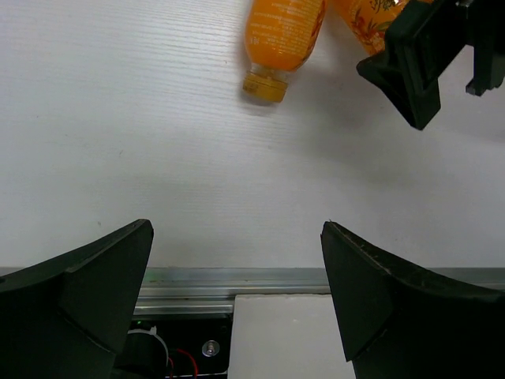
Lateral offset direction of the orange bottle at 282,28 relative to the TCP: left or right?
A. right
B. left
A. right
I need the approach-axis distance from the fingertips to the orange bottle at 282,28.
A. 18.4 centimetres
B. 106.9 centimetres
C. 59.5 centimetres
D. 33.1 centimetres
A. 18.4 centimetres
